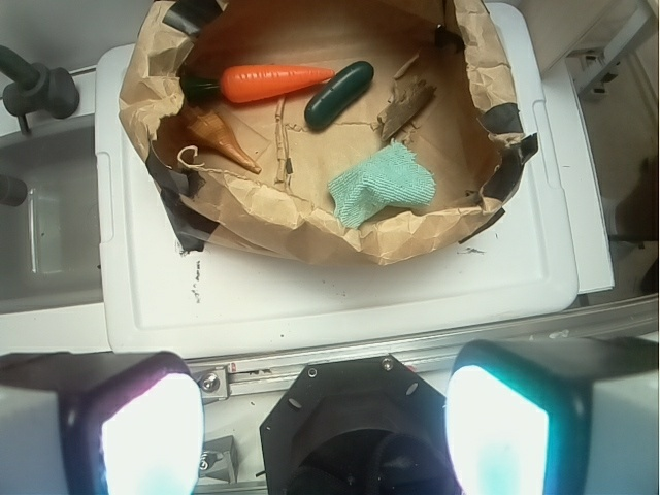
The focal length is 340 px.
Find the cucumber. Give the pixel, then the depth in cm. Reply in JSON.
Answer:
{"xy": [339, 95], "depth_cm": 30.2}

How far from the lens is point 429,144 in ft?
1.028

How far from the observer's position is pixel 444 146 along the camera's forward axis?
0.313m

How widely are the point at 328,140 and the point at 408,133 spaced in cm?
7.5

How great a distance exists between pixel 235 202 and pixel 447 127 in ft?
0.736

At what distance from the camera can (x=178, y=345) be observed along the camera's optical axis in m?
0.307

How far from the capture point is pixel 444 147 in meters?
0.313

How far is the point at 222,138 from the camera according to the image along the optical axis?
0.999 feet

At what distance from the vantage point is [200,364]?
0.305m

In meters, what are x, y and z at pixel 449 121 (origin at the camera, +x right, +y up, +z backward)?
(0.127, 0.123, -0.314)

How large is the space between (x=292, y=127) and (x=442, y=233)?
187 millimetres

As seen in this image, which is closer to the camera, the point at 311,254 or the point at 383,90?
the point at 311,254

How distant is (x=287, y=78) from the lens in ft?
0.987

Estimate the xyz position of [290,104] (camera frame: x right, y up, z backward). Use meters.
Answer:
(-0.022, 0.139, -0.317)

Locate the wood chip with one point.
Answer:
(406, 106)

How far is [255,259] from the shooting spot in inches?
12.28

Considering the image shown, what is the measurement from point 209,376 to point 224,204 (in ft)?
0.586
